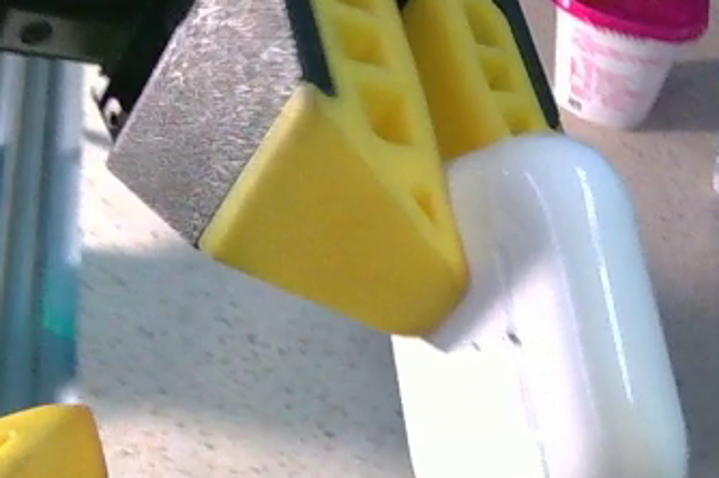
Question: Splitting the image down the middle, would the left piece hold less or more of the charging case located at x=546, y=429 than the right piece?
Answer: less

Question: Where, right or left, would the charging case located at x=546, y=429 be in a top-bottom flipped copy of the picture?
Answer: right

